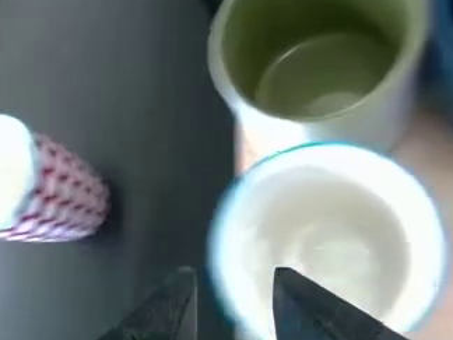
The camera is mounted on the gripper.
To center the mug located at (322, 21) on the tool axis, the gripper moves 7 cm to the right and 7 cm up.
The estimated depth of the mug located at (322, 21) from the camera is 28 cm.
